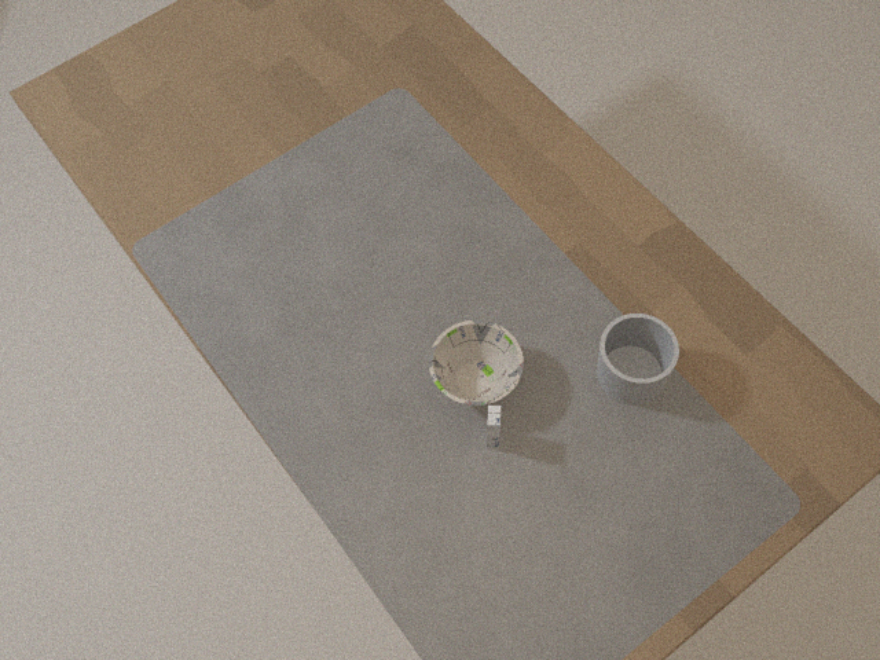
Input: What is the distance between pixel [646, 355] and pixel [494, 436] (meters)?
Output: 0.196
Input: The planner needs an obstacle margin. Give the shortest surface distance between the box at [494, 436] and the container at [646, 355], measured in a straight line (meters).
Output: 0.114
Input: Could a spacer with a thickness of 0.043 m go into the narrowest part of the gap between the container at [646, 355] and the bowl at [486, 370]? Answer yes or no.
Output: yes
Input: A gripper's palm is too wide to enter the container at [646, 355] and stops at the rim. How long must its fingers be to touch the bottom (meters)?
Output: 0.060
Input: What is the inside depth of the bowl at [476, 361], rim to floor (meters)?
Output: 0.043
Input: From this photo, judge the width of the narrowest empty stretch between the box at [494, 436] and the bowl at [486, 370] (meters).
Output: 0.007
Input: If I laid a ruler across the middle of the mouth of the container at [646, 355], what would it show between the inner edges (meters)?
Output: 0.069
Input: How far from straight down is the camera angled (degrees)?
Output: 28
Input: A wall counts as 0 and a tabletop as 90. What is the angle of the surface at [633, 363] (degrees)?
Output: 90
